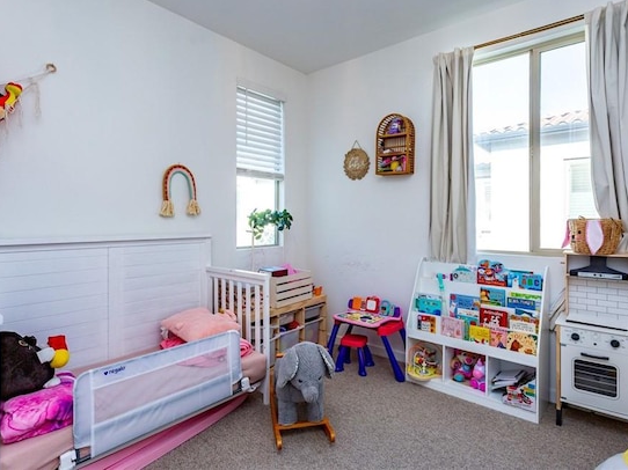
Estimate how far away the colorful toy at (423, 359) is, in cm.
270.1
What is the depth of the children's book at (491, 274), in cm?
257.2
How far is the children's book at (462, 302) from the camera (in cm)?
260.9
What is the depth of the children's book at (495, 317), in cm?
243.2
